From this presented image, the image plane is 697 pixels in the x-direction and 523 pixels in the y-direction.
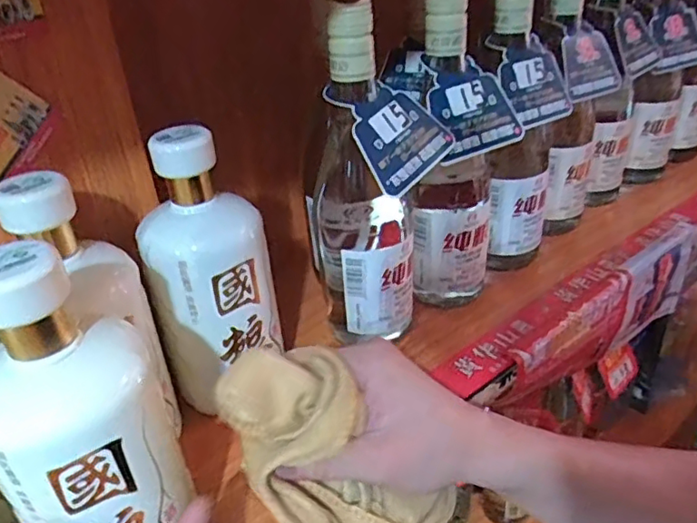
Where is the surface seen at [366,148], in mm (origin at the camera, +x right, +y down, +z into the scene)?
(11, -73, 382)

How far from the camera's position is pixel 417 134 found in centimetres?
40.2

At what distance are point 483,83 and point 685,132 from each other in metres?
0.427

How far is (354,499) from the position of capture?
1.096 ft

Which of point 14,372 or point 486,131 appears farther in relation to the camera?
point 486,131

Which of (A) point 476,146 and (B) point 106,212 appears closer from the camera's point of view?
(B) point 106,212

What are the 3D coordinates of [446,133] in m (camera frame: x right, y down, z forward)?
(0.070, -0.091, 0.421)

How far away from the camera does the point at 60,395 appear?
0.253 meters

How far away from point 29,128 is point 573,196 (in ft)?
1.547

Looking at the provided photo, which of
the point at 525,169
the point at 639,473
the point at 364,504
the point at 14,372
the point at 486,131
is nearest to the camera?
the point at 14,372

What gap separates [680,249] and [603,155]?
121 mm

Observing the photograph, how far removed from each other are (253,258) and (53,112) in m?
0.145

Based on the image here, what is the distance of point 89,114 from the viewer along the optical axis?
0.359 meters

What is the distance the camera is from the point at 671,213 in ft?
2.087

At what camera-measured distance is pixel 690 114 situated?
71.6 cm

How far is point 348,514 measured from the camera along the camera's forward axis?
0.330m

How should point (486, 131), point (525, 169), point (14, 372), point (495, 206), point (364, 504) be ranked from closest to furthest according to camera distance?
point (14, 372) → point (364, 504) → point (486, 131) → point (495, 206) → point (525, 169)

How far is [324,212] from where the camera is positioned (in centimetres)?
47.5

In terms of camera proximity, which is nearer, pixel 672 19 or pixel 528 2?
pixel 528 2

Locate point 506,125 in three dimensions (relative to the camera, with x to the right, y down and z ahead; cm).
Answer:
(11.7, -10.0, 43.9)

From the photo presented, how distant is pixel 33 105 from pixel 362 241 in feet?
0.829

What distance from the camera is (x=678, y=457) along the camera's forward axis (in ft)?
1.343

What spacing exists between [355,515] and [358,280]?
0.163m
